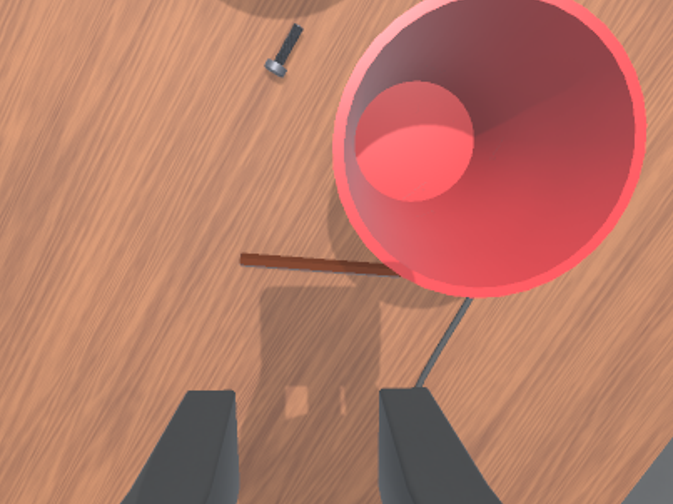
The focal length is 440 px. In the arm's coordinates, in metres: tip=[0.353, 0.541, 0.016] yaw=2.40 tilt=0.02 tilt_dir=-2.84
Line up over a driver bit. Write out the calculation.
Driver bit: pixel (316, 266)
Going straight down, the gripper lands at: (302, 264)
Offset right in the image ≈ 0.006 m
Offset up in the image ≈ -0.001 m
Image right, in the arm's axes = (cos(yaw), sin(yaw)) = (cos(2.40), sin(2.40)) = (-0.737, 0.675)
Image up, in the arm's axes = (-sin(yaw), cos(yaw)) = (-0.675, -0.737)
Move = offset right * image right + offset up * image up = 0.006 * (-0.737, 0.675) + (-0.001) * (-0.675, -0.737) = (-0.004, 0.005) m
Target = tip + move = (0.353, 0.541) + (-0.004, 0.005) = (0.349, 0.546) m
Length of the move = sqrt((-0.004)^2 + 0.005^2) = 0.006 m
Lined up before moving (within 0.02 m)? 0.006 < 0.02, so yes
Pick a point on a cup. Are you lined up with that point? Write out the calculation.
Cup: pixel (490, 139)
Going straight down, the gripper lands at: (302, 264)
Offset right in the image ≈ 0.077 m
Offset up in the image ≈ 0.056 m
Image right, in the arm's axes = (cos(yaw), sin(yaw)) = (cos(2.40), sin(2.40)) = (-0.737, 0.675)
Image up, in the arm's axes = (-sin(yaw), cos(yaw)) = (-0.675, -0.737)
Move = offset right * image right + offset up * image up = 0.077 * (-0.737, 0.675) + 0.056 * (-0.675, -0.737) = (-0.095, 0.011) m
Target = tip + move = (0.353, 0.541) + (-0.095, 0.011) = (0.258, 0.552) m
Length of the move = sqrt((-0.095)^2 + 0.011^2) = 0.096 m
Lined up (within 0.02 m)? 0.096 >= 0.02, so no
